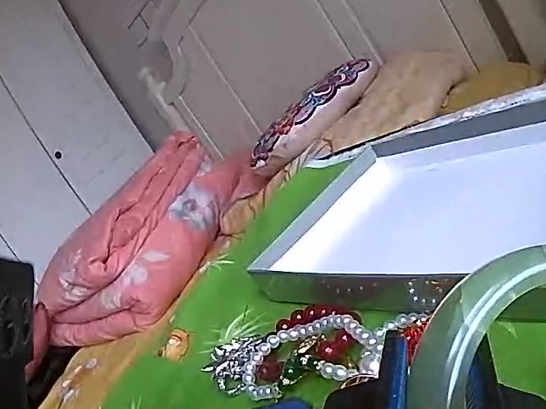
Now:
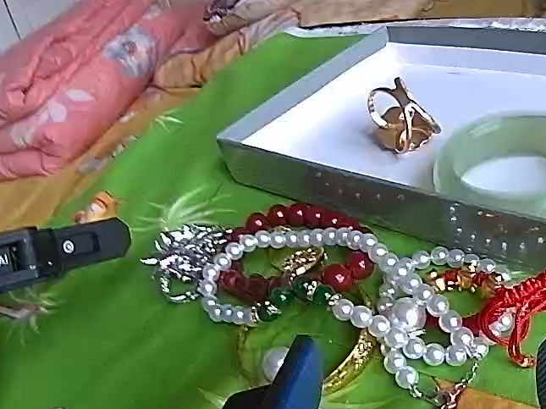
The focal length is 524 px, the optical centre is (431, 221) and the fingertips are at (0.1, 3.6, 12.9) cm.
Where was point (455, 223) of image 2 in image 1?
[413, 293]
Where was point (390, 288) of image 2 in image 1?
[366, 351]
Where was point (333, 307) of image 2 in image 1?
[320, 370]
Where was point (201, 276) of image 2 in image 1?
[244, 372]
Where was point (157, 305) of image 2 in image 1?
[220, 399]
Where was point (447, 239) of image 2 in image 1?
[408, 307]
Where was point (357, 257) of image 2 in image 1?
[340, 333]
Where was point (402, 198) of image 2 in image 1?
[376, 285]
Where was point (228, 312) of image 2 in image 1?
[261, 391]
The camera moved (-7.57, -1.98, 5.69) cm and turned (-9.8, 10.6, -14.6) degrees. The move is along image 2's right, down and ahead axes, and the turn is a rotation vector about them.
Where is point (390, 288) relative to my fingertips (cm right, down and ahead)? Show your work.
Match in image 1: (366, 351)
Lens distortion: small
Without the rotation = (366, 351) rotated by (9.8, -10.6, 14.6) degrees = (247, 230)
Disparity in x = 247 − 390 = -143 px
Pixels from centre = 247 − 431 = -184 px
Depth = (focal length × move right − pixels from centre × move ahead) / disparity = (524 × (-7.57) − (-184) × 5.69) / (-143) = (-3966.68 − (-1046.96)) / (-143) = -2919.72 / (-143) = 20.4 cm
Right of the camera = (x − centre x) × depth / focal length = (390 − 431) × 20.4 / 524 = -1.6 cm
Down from the camera = (y − centre y) × depth / focal length = (288 − 221) × 20.4 / 524 = 2.6 cm
Offset = (right, down, depth) − fingertips = (-1.6, 2.6, 20.4) − (0.1, 3.6, 12.9) = (-1.7, -1.0, 7.5) cm
Is that point where the fingertips would close? no
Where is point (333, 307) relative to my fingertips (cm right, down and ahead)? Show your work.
Match in image 1: (320, 370)
Lens distortion: small
Without the rotation = (320, 370) rotated by (9.8, -10.6, 14.6) degrees = (194, 238)
Disparity in x = 194 − 333 = -139 px
Pixels from centre = 194 − 431 = -237 px
Depth = (focal length × move right − pixels from centre × move ahead) / disparity = (524 × (-7.57) − (-237) × 5.69) / (-139) = (-3966.68 − (-1348.53)) / (-139) = -2618.15 / (-139) = 18.8 cm
Right of the camera = (x − centre x) × depth / focal length = (333 − 431) × 18.8 / 524 = -3.5 cm
Down from the camera = (y − centre y) × depth / focal length = (307 − 221) × 18.8 / 524 = 3.1 cm
Offset = (right, down, depth) − fingertips = (-3.5, 3.1, 18.8) − (0.1, 3.6, 12.9) = (-3.6, -0.5, 5.9) cm
Is that point where the fingertips would close? no
